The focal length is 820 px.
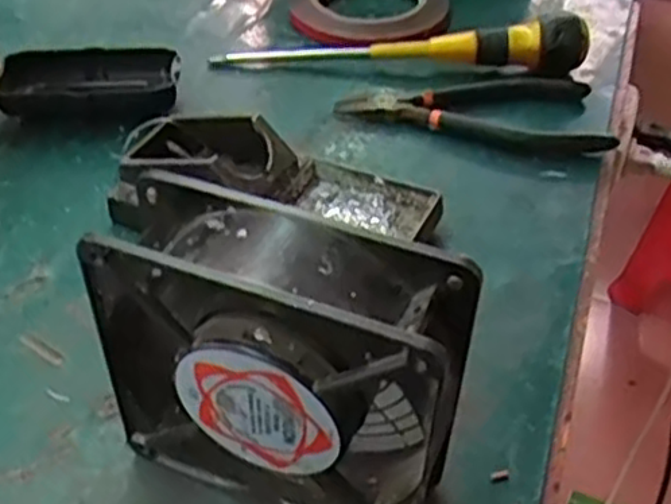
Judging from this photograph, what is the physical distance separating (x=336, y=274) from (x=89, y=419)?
15.6 cm

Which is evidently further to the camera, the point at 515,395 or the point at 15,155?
the point at 15,155

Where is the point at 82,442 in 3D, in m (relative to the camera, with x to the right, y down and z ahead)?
(-0.105, 0.079, 0.334)

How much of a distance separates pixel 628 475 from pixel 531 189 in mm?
996

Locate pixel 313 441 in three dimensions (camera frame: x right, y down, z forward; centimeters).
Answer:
(-0.7, 6.3, 27.0)

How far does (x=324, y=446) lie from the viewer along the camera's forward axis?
269mm

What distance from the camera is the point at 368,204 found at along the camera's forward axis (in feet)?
1.433

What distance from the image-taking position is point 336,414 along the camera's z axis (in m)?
0.257

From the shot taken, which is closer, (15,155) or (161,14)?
(15,155)

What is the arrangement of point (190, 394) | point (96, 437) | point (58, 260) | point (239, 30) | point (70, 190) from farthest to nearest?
1. point (239, 30)
2. point (70, 190)
3. point (58, 260)
4. point (96, 437)
5. point (190, 394)

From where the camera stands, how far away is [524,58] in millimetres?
531

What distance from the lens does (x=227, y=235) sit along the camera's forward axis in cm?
25.7

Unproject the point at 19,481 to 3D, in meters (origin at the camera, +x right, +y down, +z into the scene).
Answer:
(-0.126, 0.092, 0.320)

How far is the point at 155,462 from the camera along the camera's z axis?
325 mm

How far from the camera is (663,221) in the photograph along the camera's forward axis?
3.828ft

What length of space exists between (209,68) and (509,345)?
292 mm

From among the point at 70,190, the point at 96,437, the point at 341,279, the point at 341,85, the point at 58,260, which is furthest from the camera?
the point at 341,85

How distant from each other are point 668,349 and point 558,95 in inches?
36.89

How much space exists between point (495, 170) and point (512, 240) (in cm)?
6.3

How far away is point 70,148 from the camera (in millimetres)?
489

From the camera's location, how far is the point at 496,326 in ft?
1.256

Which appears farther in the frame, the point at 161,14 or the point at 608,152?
the point at 161,14

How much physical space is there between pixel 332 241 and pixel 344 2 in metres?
0.423
